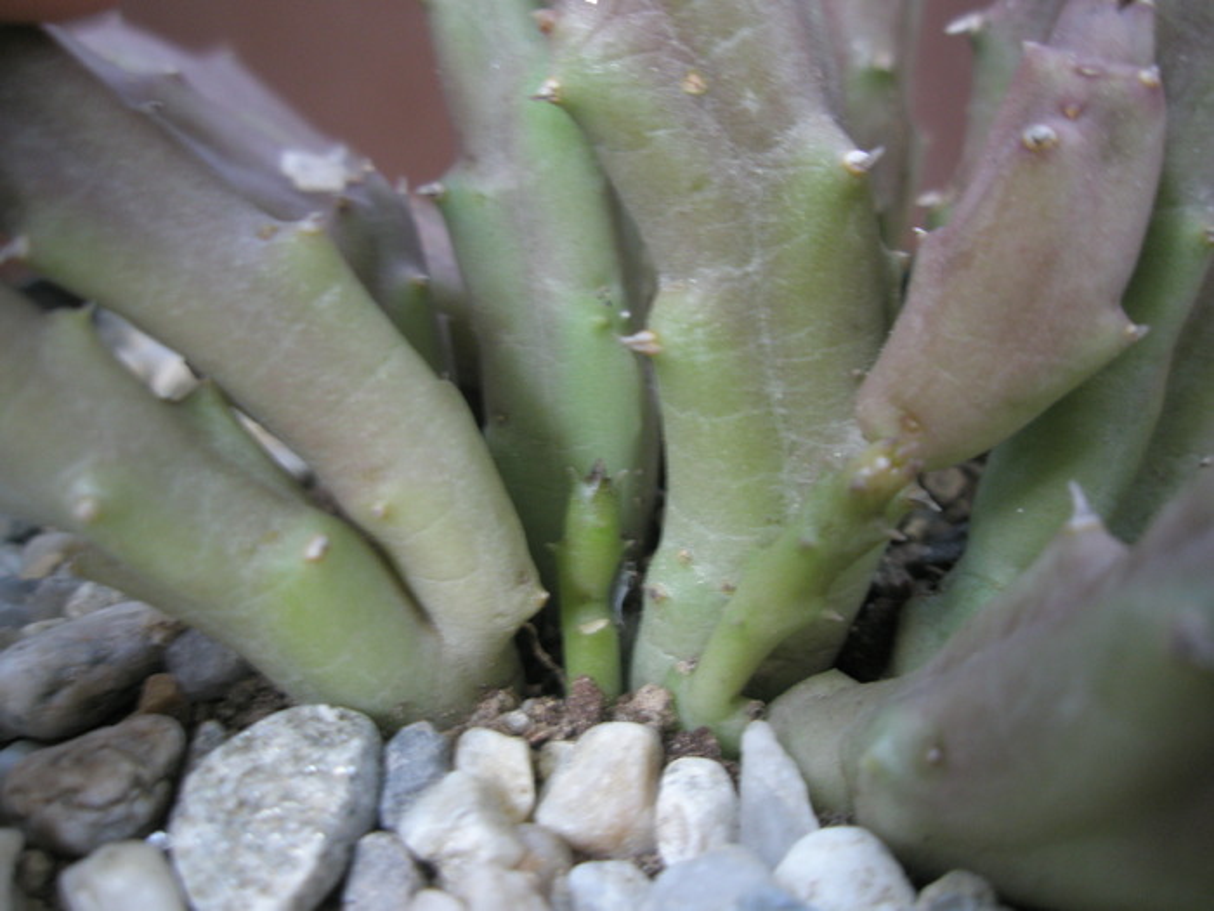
Estimate the camera's range to the point at (186, 320). In cm, please. Answer: about 11.6 centimeters
I need to know which of the cactus-like stem @ (271, 160) and the fleshy stem @ (793, 585) is farther from the camera. Answer: the cactus-like stem
how far away is the gray pebble @ (770, 797) from the camera in this shot
In cm, please. Answer: about 12.0 centimeters
camera to the rounded stone @ (606, 792) distance pls
In cm, please. Answer: about 12.3 centimeters
How far is the green stem @ (592, 583) from me, looking through this camera (cm)? Answer: about 13.1 centimeters
depth from camera for the point at (979, 262)
In cm, please. Answer: about 11.2 centimeters
